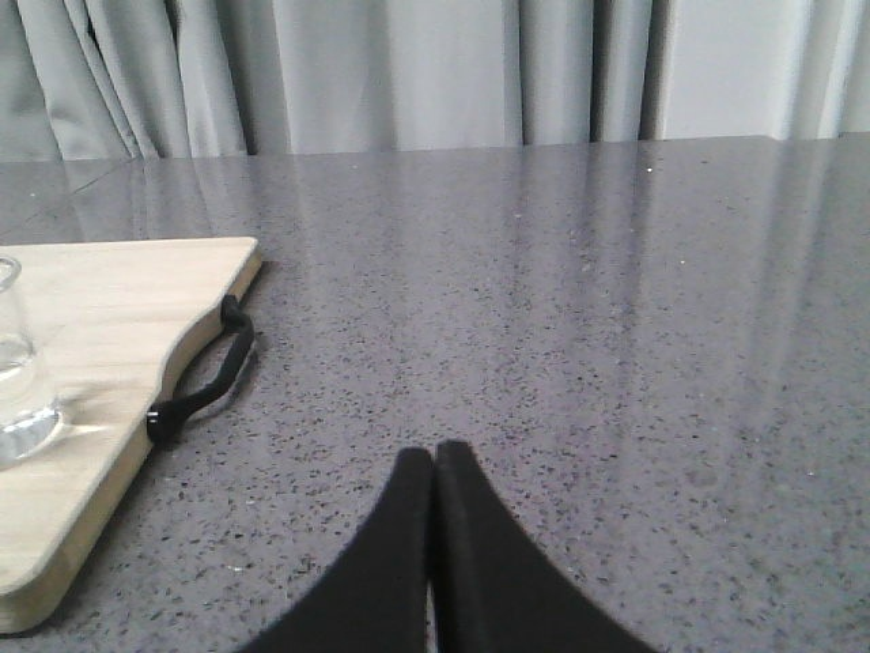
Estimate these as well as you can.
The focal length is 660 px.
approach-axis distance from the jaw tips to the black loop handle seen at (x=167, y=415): 131mm
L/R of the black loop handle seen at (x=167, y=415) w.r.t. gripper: left
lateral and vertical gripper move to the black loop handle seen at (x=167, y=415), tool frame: 104mm left, 57mm down
